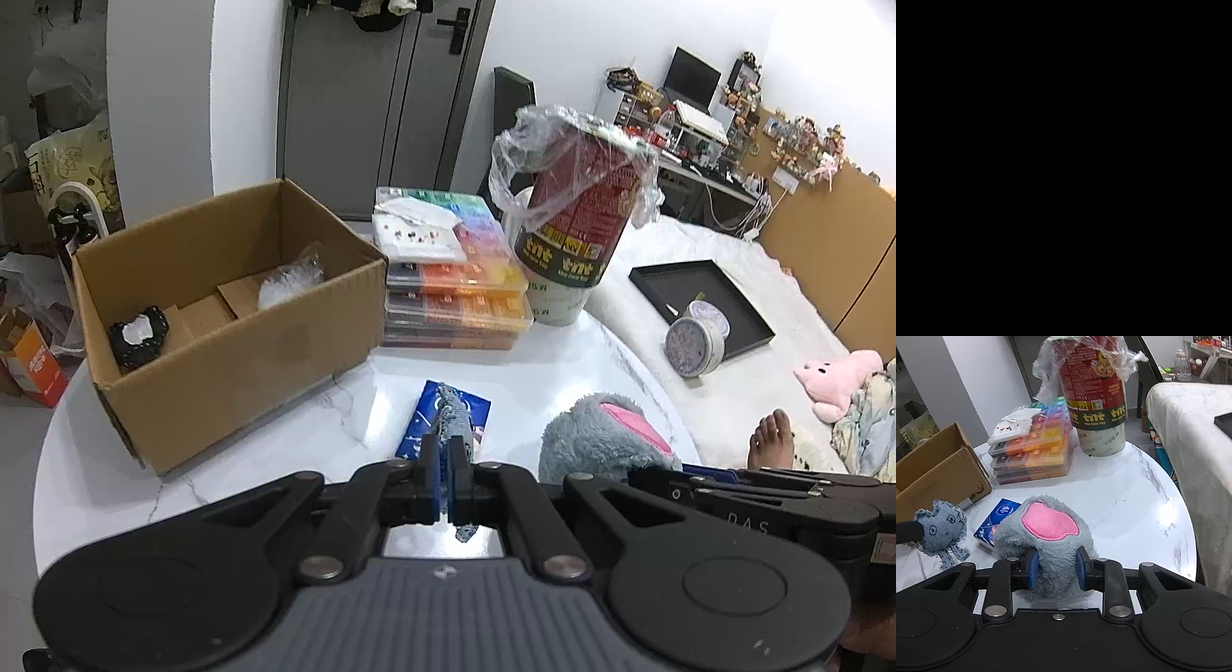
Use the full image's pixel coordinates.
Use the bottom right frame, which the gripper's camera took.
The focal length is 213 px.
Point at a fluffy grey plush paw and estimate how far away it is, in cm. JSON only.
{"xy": [1049, 539], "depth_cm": 13.6}
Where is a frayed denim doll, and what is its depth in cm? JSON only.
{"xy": [945, 530], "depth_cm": 19.2}
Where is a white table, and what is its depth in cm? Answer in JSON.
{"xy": [1132, 504], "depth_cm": 27.0}
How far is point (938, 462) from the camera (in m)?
0.41
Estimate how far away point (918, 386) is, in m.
0.73
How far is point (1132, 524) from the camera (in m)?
0.25
